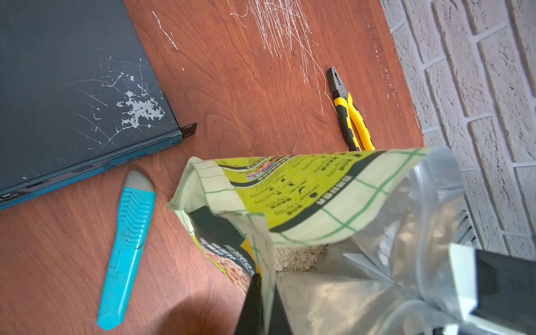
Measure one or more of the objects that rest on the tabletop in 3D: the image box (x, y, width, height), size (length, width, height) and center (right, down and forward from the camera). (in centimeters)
- turquoise utility knife: [97, 170, 59, 160], [15.5, 3.3, 1.5], [-15.7, 8.3, 20.5] cm

